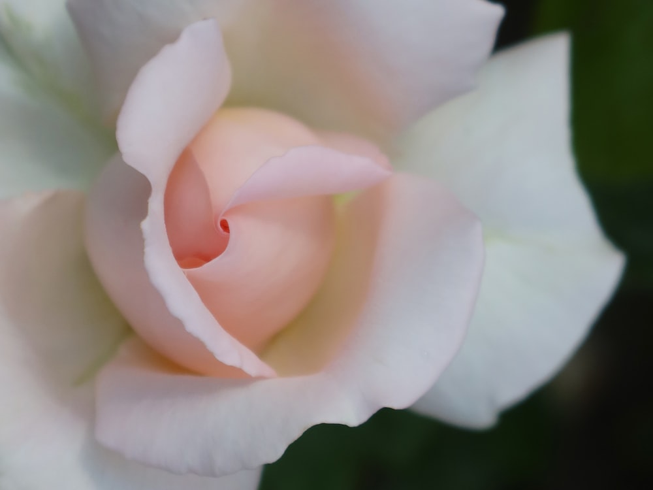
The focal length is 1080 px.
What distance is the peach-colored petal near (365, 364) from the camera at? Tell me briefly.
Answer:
Its depth is about 4in.
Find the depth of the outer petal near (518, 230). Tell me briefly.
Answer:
Roughly 6in from the viewpoint.
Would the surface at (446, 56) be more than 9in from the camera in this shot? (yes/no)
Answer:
no
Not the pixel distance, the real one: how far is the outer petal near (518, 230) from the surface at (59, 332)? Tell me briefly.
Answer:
Approximately 2in.
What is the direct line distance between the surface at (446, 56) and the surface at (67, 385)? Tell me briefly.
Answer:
Approximately 2in.
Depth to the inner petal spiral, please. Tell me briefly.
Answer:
4in, roughly.
